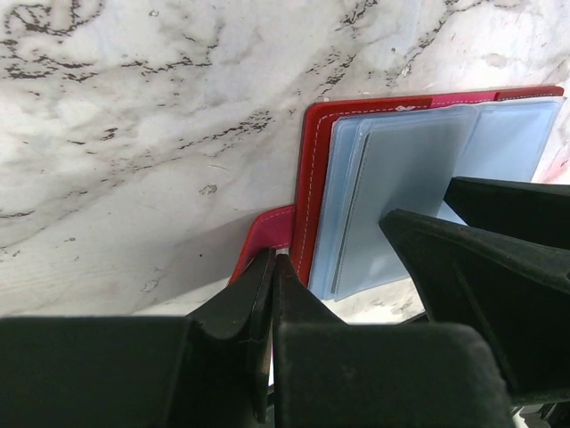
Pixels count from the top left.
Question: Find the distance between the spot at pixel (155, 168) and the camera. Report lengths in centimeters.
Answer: 10.7cm.

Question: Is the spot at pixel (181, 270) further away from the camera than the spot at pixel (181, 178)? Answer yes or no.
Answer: Yes.

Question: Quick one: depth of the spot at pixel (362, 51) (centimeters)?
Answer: 11.9cm.

